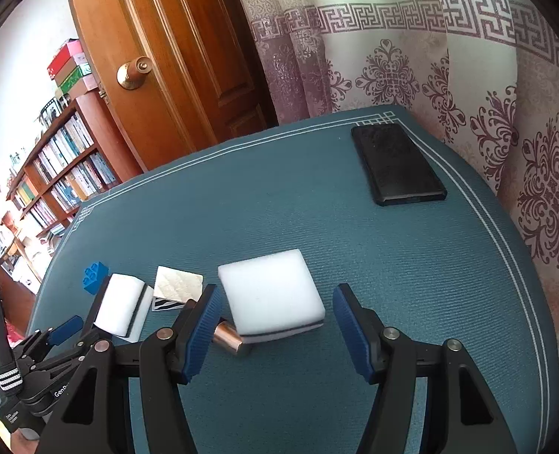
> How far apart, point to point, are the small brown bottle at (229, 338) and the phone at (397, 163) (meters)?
Just about 0.230 meters.
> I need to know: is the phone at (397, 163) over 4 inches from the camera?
Yes
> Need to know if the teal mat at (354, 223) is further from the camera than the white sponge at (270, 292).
Yes
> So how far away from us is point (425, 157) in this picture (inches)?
Its depth is about 8.8 inches.
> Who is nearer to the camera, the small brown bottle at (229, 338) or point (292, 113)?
The small brown bottle at (229, 338), by the look of it.
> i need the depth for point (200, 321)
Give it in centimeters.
It's roughly 8.2 centimeters from the lens.
